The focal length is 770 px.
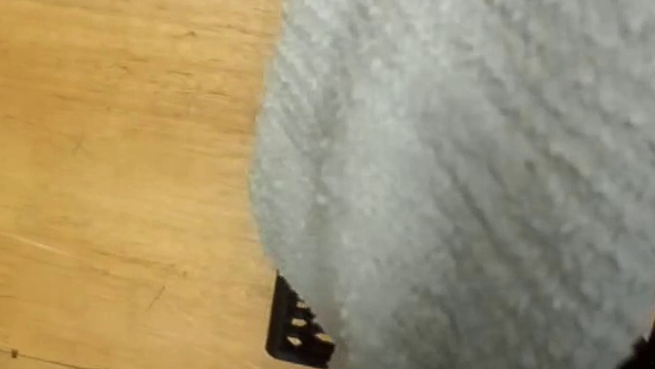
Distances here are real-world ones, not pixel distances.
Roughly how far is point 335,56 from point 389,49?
0.40 inches

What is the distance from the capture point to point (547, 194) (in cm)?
10.6

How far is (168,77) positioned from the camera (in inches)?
15.13

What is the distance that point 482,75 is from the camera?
11.1cm

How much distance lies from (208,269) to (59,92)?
0.388ft

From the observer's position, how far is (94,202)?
1.319 ft

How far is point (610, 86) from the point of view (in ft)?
0.335

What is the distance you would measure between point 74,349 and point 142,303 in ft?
0.169

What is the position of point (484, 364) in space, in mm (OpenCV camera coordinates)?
(23, 26, 112)

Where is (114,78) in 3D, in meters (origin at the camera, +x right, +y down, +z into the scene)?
(-0.107, -0.053, 0.386)

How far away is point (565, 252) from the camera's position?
10.6cm

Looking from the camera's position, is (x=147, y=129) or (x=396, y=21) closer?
(x=396, y=21)

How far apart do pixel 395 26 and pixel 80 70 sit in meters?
0.299

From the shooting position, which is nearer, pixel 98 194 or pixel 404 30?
pixel 404 30

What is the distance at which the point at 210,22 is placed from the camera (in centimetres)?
37.6

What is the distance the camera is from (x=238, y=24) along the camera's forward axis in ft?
1.232

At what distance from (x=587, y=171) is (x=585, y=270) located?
0.043ft

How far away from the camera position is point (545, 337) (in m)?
0.109

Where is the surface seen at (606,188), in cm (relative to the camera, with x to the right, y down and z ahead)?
(3.6, 0.1, 10.3)

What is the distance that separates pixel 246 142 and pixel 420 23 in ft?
0.900

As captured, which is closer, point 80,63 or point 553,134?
point 553,134
